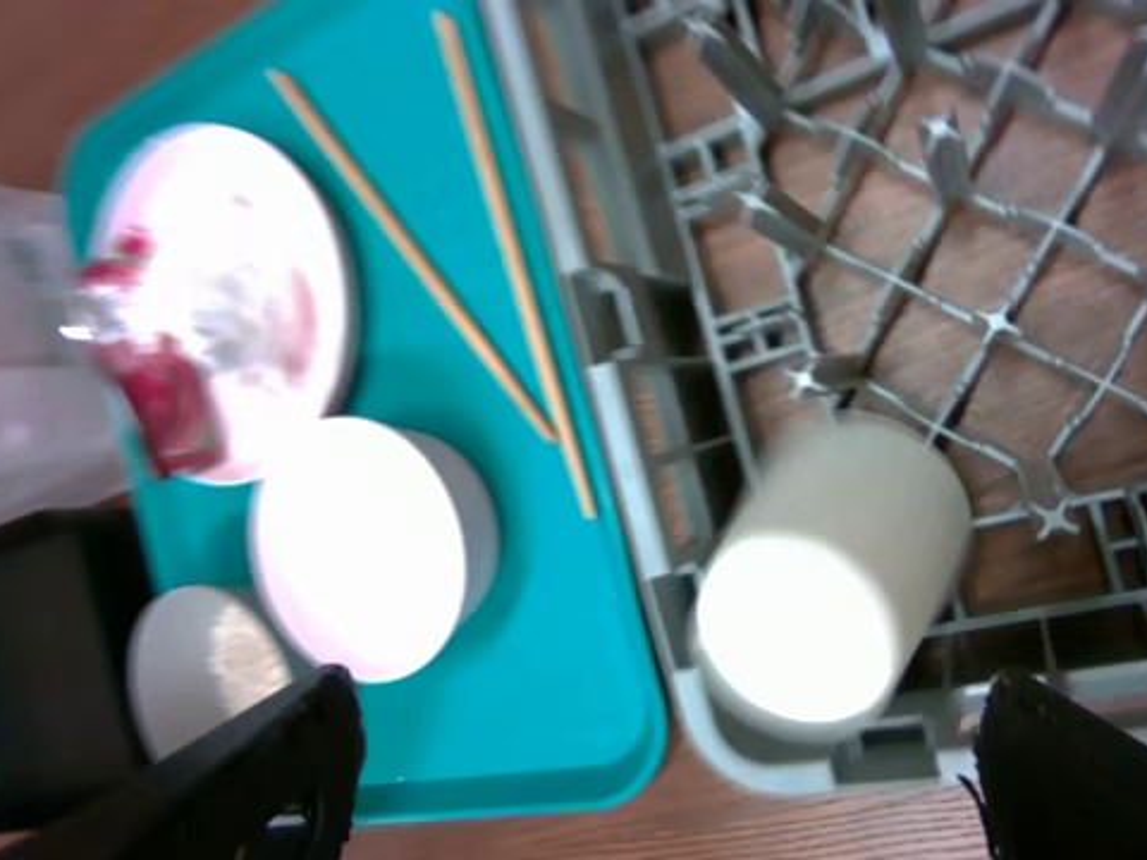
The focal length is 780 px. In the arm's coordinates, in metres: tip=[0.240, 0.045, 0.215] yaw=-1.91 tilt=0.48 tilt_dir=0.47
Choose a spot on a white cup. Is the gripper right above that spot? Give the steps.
White cup: at (835, 564)
Spot straight below the gripper: (837, 508)
Error right in the image ≈ 0.002 m
Error up in the image ≈ -0.011 m
Image right, in the arm's axes = (cos(yaw), sin(yaw)) = (cos(-1.91), sin(-1.91)) = (-0.333, -0.943)
Image up, in the arm's axes = (-sin(yaw), cos(yaw)) = (0.943, -0.333)
Move = error right × image right + error up × image up = 0.002 × (-0.333, -0.943) + (-0.011) × (0.943, -0.333) = (-0.011, 0.002) m
Goal = tip + move = (0.240, 0.045) + (-0.011, 0.002) = (0.229, 0.047) m
Distance to move = √((-0.011)² + 0.002²) = 0.011 m
Lined up (within 0.02 m)? 0.011 < 0.02, so yes
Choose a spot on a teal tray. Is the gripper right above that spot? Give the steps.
Teal tray: at (522, 729)
Spot straight below the gripper: (837, 508)
Error right in the image ≈ -0.164 m
Error up in the image ≈ -0.142 m
Image right, in the arm's axes = (cos(yaw), sin(yaw)) = (cos(-1.91), sin(-1.91)) = (-0.333, -0.943)
Image up, in the arm's axes = (-sin(yaw), cos(yaw)) = (0.943, -0.333)
Move = error right × image right + error up × image up = -0.164 × (-0.333, -0.943) + (-0.142) × (0.943, -0.333) = (-0.079, 0.202) m
Goal = tip + move = (0.240, 0.045) + (-0.079, 0.202) = (0.161, 0.247) m
Distance to move = √((-0.079)² + 0.202²) = 0.217 m
Lined up (within 0.02 m)? 0.217 ≥ 0.02, so no
